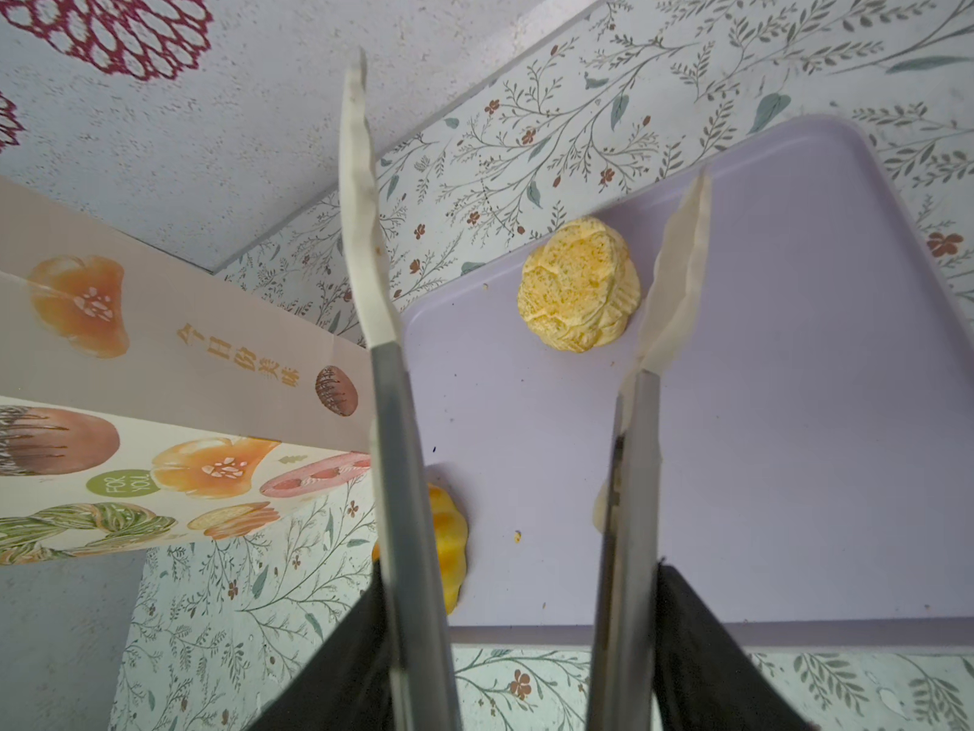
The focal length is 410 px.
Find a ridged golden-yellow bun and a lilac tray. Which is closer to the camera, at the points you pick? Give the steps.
Ridged golden-yellow bun: at (578, 298), depth: about 25.5 cm
Lilac tray: at (866, 519), depth: about 19.9 cm
Compare the depths: 19.9 < 25.5
Closer to the camera: lilac tray
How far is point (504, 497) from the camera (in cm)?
30.1
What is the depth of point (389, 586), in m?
0.077
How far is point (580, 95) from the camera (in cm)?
37.9
